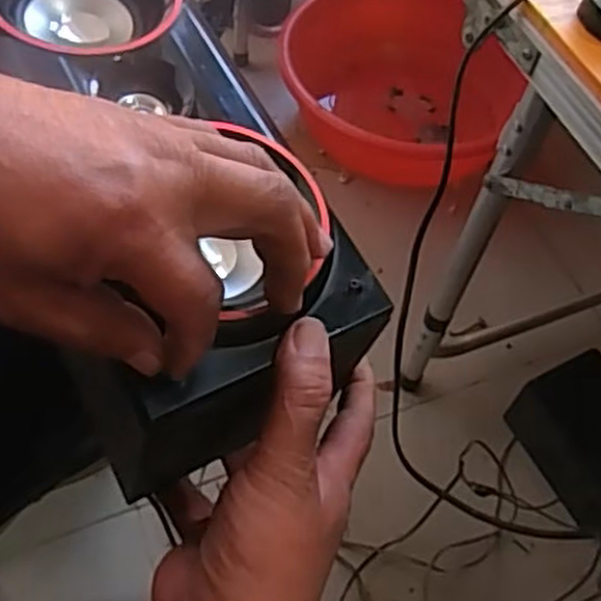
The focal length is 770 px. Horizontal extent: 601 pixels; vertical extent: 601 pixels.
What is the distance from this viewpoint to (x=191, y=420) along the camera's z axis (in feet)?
1.061

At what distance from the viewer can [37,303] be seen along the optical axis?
254 millimetres

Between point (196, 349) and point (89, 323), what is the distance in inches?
1.51

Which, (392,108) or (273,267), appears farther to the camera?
(392,108)

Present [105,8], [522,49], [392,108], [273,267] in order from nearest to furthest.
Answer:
1. [273,267]
2. [105,8]
3. [522,49]
4. [392,108]

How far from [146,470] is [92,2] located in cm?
24.4

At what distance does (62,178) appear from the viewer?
0.771ft

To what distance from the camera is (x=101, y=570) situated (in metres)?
0.781

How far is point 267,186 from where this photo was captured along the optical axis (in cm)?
27.2

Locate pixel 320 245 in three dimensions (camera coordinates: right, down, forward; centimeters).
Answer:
(0.8, -2.3, 31.8)

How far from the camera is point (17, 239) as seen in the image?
0.234 metres

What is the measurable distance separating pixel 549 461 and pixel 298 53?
27.21 inches

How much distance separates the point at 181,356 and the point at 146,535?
56.3 centimetres

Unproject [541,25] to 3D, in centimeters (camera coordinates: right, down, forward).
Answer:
(14.6, -16.6, 44.7)

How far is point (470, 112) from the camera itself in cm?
106.6

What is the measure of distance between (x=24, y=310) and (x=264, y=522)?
0.115 metres

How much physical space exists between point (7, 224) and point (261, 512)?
139 millimetres

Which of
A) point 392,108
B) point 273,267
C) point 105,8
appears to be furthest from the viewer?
point 392,108

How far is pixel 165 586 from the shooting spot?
1.061 feet

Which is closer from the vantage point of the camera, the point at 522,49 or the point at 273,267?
the point at 273,267

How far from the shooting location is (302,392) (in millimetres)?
306

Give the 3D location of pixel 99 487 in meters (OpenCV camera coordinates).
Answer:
(-0.204, 0.186, 0.831)
